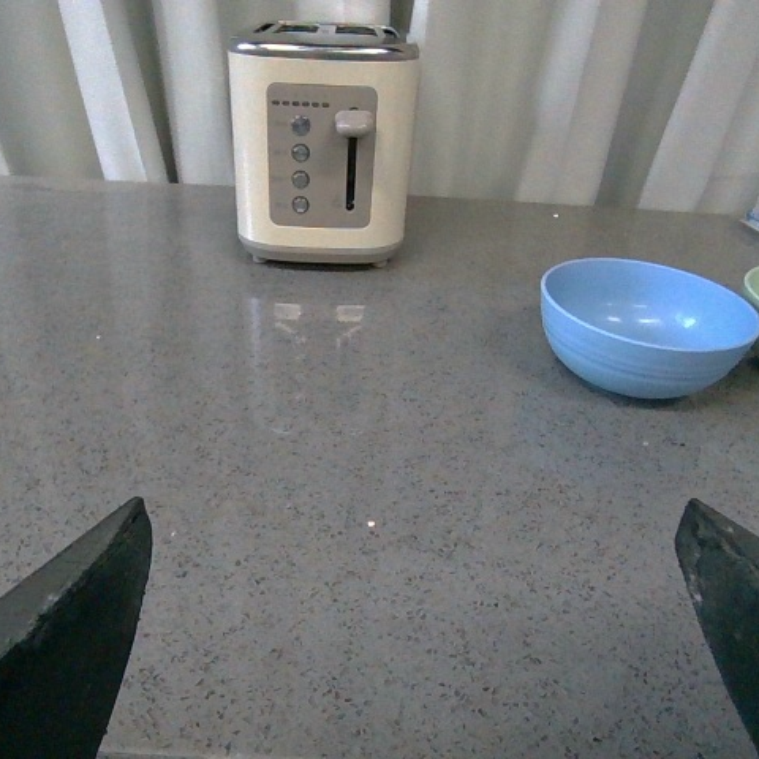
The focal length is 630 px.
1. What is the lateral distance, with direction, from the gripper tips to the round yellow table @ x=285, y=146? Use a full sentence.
I'd need a view that shows the round yellow table, and this one doesn't.
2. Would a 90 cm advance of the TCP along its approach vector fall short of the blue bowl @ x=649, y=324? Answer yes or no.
No
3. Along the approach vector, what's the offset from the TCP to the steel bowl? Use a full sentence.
This image doesn't seem to have a steel bowl in it.
